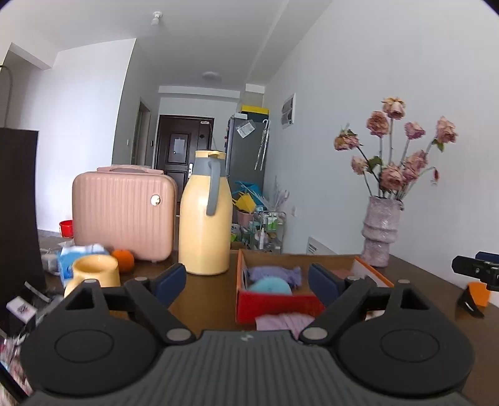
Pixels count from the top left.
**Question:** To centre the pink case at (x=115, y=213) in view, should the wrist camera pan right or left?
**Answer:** left

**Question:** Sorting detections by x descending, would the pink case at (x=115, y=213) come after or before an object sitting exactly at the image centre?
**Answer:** after

